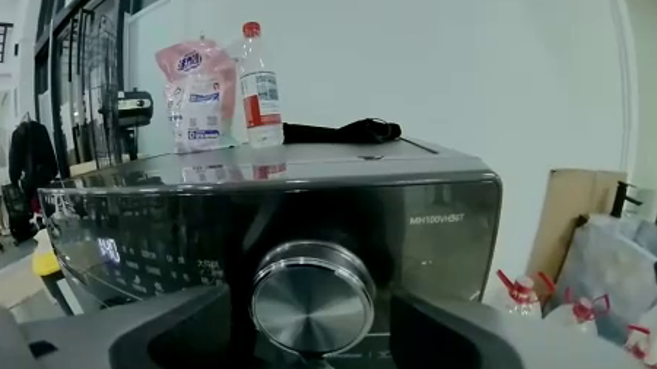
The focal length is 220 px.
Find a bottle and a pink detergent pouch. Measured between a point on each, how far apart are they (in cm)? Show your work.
Bottle: at (257, 80), depth ≈ 33.6 cm
Pink detergent pouch: at (199, 70), depth ≈ 41.0 cm
Difference in the image plane ≈ 16.9 cm
Depth difference = 41.0 - 33.6 = 7.4 cm
Distance = √(difference in the image plane² + depth difference²) = √(16.9² + 7.4²) = 18.4 cm
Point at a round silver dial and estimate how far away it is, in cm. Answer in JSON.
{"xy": [313, 290], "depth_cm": 9.2}
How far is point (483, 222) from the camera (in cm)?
9.4
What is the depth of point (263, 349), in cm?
11.3
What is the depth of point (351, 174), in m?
0.104
